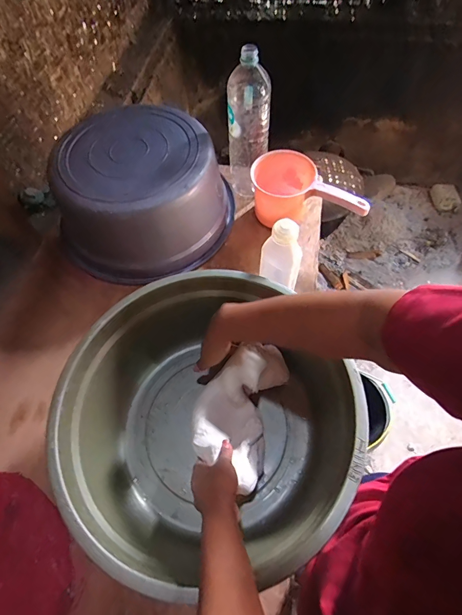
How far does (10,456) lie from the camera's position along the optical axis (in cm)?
60.6

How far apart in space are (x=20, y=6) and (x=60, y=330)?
791 mm

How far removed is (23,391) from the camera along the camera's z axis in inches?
26.60

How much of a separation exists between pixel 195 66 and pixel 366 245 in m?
1.28

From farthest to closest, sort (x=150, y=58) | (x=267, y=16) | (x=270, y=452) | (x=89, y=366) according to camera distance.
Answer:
1. (x=267, y=16)
2. (x=150, y=58)
3. (x=270, y=452)
4. (x=89, y=366)

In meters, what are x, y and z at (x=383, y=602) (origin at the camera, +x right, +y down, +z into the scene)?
(0.107, 0.207, 0.249)

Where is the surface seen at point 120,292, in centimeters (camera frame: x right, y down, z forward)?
(-23.8, -3.3, 77.0)

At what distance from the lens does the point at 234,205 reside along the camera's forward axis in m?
0.89

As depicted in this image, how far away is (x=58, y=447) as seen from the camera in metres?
0.46

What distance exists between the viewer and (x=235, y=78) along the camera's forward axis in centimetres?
70.3

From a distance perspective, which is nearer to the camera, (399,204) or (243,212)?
(243,212)

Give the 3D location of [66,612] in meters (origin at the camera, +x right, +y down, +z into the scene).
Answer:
(-0.231, 0.430, 0.502)

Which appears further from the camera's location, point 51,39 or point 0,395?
point 51,39

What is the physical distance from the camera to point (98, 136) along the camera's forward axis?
2.412 ft

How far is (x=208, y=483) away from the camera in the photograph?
437 millimetres

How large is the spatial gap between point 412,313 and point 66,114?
1242mm

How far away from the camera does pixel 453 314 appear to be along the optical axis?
0.26 m

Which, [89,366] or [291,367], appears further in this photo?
[291,367]

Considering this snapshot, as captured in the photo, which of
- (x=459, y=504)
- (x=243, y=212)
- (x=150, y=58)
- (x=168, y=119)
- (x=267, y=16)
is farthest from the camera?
(x=267, y=16)

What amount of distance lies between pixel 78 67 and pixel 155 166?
74.5 cm

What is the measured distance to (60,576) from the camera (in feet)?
1.72

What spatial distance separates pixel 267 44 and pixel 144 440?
185.2 cm

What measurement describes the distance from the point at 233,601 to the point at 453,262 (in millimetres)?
2050
